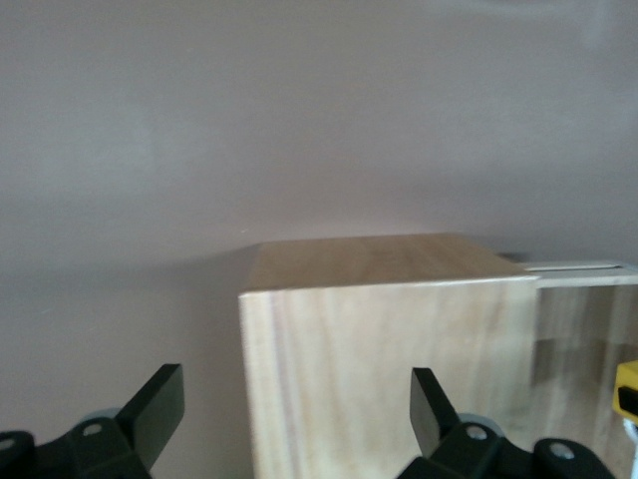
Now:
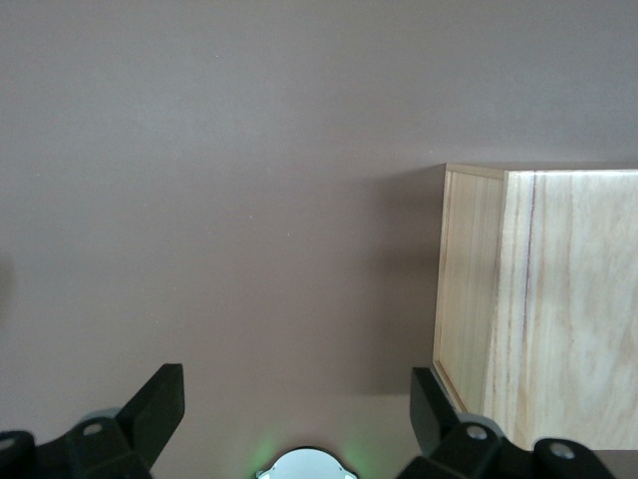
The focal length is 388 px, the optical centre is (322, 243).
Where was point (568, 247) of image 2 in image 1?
[332, 377]
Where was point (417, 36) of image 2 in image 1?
[209, 105]
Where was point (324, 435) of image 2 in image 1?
out of view
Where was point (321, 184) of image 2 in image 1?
[121, 273]
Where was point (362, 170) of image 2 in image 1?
[166, 255]
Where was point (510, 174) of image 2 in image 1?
[242, 297]
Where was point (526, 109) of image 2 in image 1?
[346, 179]
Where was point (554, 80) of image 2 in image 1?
[373, 147]
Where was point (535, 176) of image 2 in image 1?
[275, 297]
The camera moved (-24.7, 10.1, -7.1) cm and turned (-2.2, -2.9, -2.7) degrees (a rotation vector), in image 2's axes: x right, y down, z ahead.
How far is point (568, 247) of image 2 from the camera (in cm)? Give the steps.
Same point in image 1: (332, 377)
Lens distortion: small
With the camera's turn undone = (332, 377) rotated by (2.2, 2.9, 2.7) degrees = (346, 362)
Shift in x = 346 − 568 = -222 px
Pixels from centre = 346 − 322 = 24 px
Depth = (focal length × move right − pixels from centre × move ahead) / shift = (388 × (-24.7) − 24 × (-7.1)) / (-222) = (-9583.6 − (-170.4)) / (-222) = -9413.2 / (-222) = 42.4 cm
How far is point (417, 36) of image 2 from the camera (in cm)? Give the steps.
Same point in image 1: (209, 105)
Lens distortion: small
With the camera's turn undone = (209, 105) rotated by (2.2, 2.9, 2.7) degrees = (235, 85)
Shift in x = 235 − 417 = -182 px
Pixels from centre = 235 − 322 = -87 px
Depth = (focal length × move right − pixels from centre × move ahead) / shift = (388 × (-24.7) − (-87) × (-7.1)) / (-182) = (-9583.6 − 617.7) / (-182) = -10201.3 / (-182) = 56.1 cm
